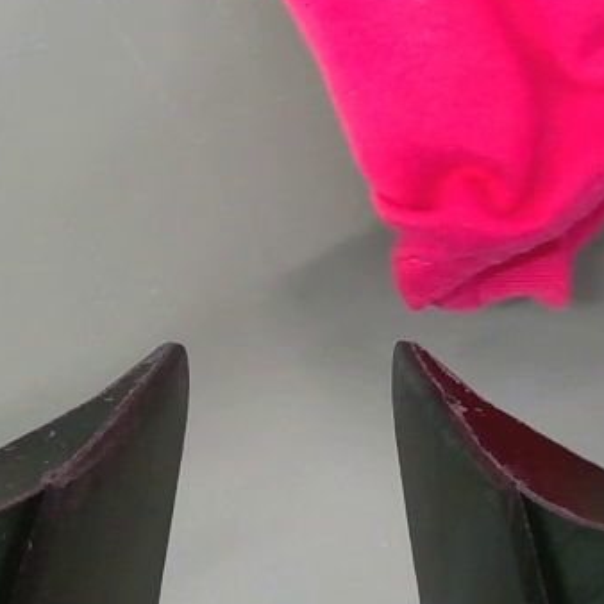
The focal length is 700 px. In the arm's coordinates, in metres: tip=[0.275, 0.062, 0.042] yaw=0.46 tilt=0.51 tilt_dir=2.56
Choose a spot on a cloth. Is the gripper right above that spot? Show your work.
Cloth: at (538, 11)
Spot straight below the gripper: (323, 297)
Offset right in the picture ≈ 0.041 m
Offset up in the picture ≈ 0.071 m
Picture right, in the arm's axes = (cos(yaw), sin(yaw)) = (cos(0.46), sin(0.46)) = (0.896, 0.444)
Picture up, in the arm's axes = (-sin(yaw), cos(yaw)) = (-0.444, 0.896)
Move = offset right × picture right + offset up × picture up = 0.041 × (0.896, 0.444) + 0.071 × (-0.444, 0.896) = (0.005, 0.082) m
Goal = tip + move = (0.275, 0.062) + (0.005, 0.082) = (0.280, 0.144) m
Length of the move = √(0.005² + 0.082²) = 0.082 m
Lined up (within 0.02 m)? 0.082 ≥ 0.02, so no
